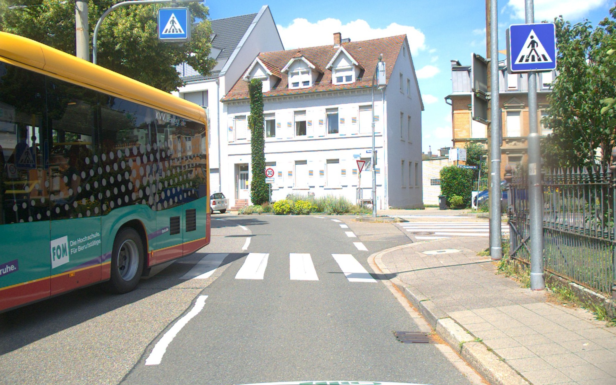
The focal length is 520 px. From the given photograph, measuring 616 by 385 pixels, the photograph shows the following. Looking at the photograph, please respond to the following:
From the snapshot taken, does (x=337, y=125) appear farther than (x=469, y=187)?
Yes

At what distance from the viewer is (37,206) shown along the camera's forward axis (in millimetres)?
6193

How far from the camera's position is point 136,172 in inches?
326

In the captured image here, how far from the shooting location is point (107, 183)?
23.0 ft

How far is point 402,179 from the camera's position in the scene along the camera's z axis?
41.2 metres

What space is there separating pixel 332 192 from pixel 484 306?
87.5ft

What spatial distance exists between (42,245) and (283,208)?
2630 cm

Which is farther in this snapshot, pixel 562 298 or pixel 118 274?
pixel 118 274

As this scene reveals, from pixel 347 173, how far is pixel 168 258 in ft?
96.5

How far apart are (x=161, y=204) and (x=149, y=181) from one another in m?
0.57

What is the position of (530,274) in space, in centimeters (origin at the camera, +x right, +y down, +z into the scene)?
(329, 123, 784)

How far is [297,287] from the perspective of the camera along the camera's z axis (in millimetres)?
8176

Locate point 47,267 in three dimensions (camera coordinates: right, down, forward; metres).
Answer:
(-3.01, 0.84, 5.86)

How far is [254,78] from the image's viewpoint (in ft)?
134

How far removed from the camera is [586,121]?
31.0ft

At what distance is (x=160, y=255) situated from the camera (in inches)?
337

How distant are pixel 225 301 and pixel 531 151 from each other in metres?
6.93

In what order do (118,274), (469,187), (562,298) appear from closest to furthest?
(562,298) < (118,274) < (469,187)

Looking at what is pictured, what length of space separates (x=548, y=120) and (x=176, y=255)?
7.17 m

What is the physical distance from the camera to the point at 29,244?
5542mm

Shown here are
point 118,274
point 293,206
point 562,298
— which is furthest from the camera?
point 293,206

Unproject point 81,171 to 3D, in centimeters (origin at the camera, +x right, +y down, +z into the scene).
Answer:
(-305, -22, 683)
